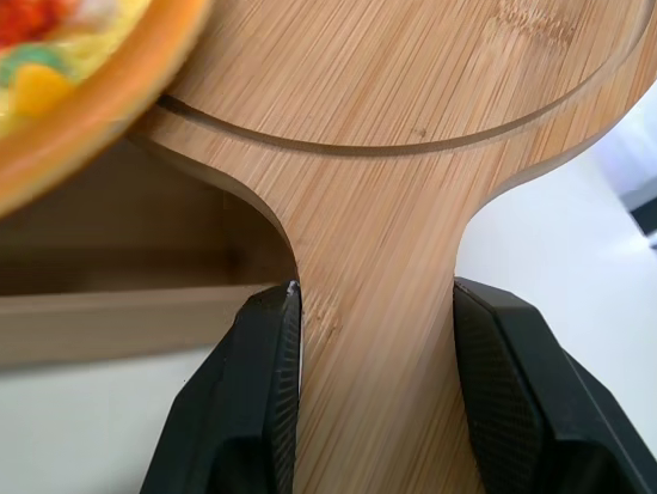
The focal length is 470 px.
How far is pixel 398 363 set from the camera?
0.296 ft

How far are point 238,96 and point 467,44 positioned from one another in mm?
65

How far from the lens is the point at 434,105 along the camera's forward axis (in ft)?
0.393

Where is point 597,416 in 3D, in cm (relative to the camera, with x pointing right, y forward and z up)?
(3.5, 5.9, -2.2)

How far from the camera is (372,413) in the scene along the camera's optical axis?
0.283 feet

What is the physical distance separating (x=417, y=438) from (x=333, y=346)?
0.075 ft

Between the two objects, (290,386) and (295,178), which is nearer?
(290,386)

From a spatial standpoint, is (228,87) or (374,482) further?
(228,87)

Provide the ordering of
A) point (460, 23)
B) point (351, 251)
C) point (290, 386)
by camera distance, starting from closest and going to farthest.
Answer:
point (290, 386) < point (351, 251) < point (460, 23)

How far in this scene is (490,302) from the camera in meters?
0.081

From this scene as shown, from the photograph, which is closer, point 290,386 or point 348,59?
point 290,386

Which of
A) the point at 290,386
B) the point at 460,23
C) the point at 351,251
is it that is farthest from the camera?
the point at 460,23

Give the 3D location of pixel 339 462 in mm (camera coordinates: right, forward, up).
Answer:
(2, 83, -38)

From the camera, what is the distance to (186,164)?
0.369ft

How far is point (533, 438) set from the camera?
2.39 inches

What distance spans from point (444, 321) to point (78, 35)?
10.3 cm

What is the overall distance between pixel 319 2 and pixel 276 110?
3.9cm

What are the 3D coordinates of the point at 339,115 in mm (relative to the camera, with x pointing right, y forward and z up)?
(3, 118, 33)

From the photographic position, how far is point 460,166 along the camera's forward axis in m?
0.112

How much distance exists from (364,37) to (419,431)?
101 millimetres

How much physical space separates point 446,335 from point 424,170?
1.59 inches

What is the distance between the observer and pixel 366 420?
8.6 cm

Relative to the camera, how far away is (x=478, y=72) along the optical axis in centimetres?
12.4
